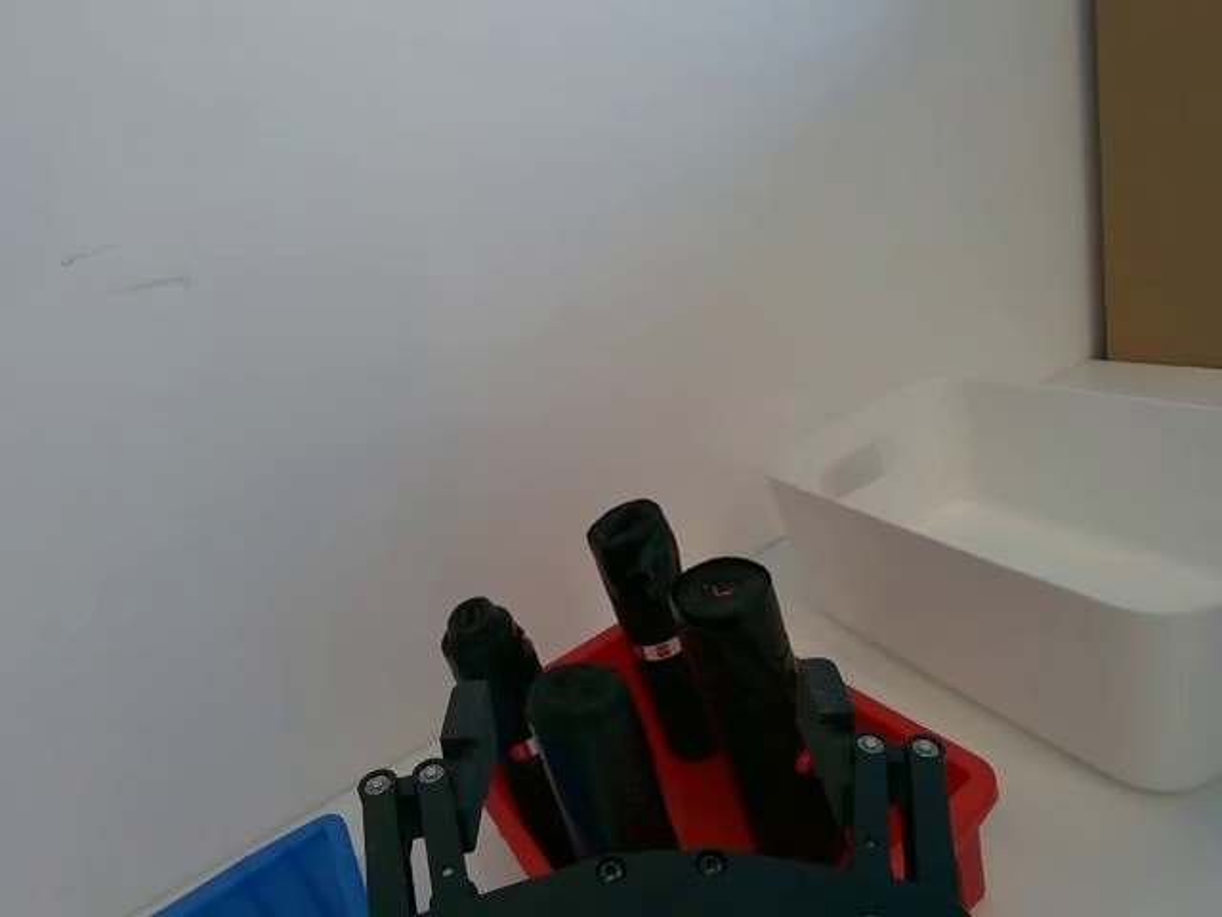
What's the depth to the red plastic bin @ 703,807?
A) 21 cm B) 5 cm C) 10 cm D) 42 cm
D

